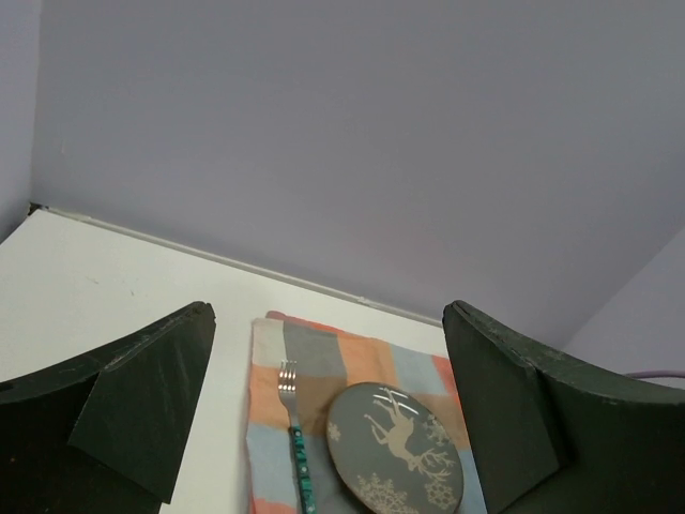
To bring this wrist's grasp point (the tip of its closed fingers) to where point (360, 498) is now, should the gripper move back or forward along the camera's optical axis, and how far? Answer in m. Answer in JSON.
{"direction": "forward", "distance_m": 0.339}

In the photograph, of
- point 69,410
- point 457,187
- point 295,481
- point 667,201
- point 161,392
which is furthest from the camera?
point 667,201

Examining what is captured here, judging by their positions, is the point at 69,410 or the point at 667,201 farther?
the point at 667,201

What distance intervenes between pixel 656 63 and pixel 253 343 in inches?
30.45

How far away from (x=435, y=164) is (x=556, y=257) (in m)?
0.364

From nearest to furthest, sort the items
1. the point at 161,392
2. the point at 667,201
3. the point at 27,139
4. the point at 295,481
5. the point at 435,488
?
the point at 161,392
the point at 295,481
the point at 435,488
the point at 27,139
the point at 667,201

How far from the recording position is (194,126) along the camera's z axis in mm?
649

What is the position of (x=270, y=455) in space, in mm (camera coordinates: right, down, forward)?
(-90, 229, 497)

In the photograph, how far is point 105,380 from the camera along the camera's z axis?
8.4 cm

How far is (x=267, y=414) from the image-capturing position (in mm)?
539

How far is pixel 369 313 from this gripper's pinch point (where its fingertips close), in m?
0.702

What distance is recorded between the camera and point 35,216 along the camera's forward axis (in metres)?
0.647

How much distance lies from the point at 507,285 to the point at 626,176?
1.001ft

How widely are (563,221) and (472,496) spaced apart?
542 mm

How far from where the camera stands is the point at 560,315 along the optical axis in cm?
98.8

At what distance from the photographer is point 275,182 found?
2.353ft

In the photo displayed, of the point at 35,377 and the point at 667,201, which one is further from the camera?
the point at 667,201

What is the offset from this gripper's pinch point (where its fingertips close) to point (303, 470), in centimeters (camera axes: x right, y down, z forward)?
(-4.4, 23.1, 34.7)

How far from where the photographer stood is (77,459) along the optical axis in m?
0.075

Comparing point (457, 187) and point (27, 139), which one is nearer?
point (27, 139)

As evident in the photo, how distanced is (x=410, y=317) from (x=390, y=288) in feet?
0.266

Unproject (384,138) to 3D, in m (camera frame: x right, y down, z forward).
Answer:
(0.065, -0.205, 0.691)

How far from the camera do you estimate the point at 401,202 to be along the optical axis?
765 millimetres

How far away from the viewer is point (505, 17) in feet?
1.968

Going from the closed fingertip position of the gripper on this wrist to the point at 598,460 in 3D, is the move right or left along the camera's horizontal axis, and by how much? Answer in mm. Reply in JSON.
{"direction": "right", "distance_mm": 44}

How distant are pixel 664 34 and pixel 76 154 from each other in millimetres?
930

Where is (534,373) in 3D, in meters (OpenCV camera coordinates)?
(0.038, 0.022, 0.083)
